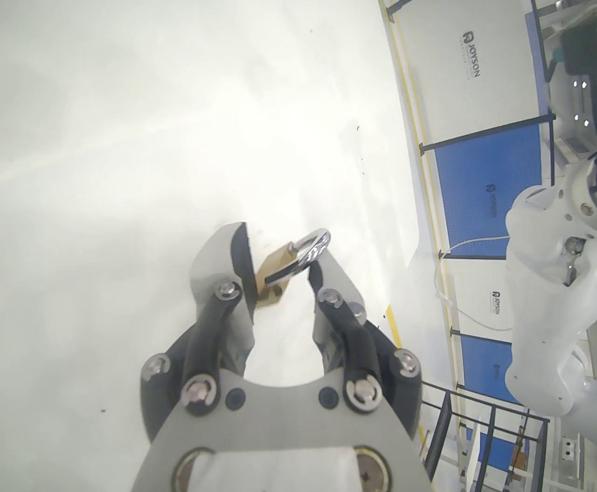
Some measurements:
Query: From where the camera sits, does pixel <520, 160> lie nearer than pixel <213, 318>?
A) No
B) Yes
Result: A)
Query: From where the camera sits, does pixel <258, 39> lie nearer than pixel <508, 70>?
A) No
B) Yes
Result: B)
Query: From where the camera sits, does pixel <308, 178> lie nearer than pixel <130, 395>?
A) No
B) Yes
Result: A)
Query: What's the range from the camera to pixel <96, 447>?
A) 186 mm
B) 297 mm
C) 117 mm
Result: C)
Query: What's the as-the-crow-flies distance from pixel <96, 447> to pixel <508, 70>?
A) 1730 mm
B) 3066 mm
Result: B)
Query: Estimate, in the real 3D scene, the distance from pixel <130, 395> to pixel <258, 39>.
A) 293 mm
B) 568 mm
Result: A)
